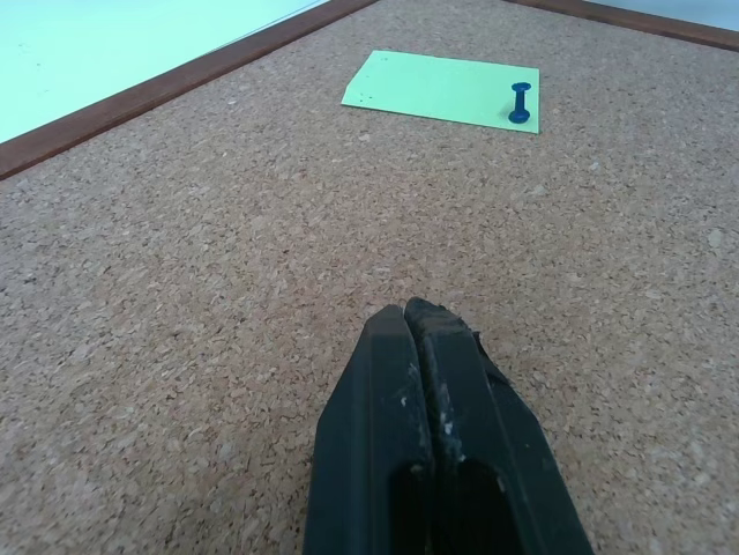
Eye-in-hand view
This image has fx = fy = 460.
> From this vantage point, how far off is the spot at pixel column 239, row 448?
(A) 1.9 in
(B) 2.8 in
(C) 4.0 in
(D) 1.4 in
C
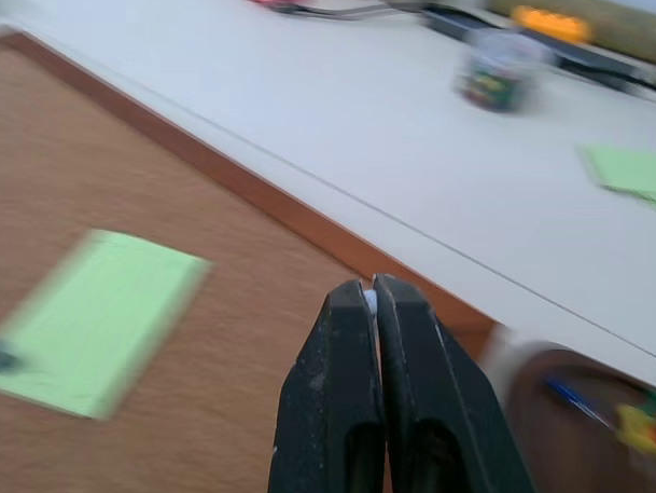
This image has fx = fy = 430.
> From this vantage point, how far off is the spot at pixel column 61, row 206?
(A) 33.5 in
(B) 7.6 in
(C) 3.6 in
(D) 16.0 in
B
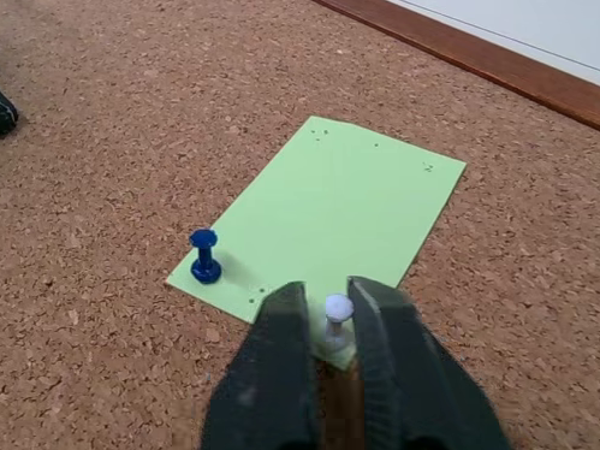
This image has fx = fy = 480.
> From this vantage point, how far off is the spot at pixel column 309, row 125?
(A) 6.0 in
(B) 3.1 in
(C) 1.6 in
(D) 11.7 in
A
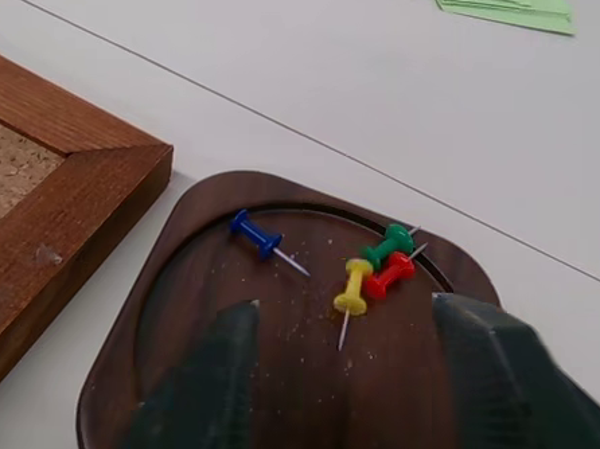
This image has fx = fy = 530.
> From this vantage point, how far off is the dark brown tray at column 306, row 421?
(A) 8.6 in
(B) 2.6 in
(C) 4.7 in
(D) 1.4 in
C
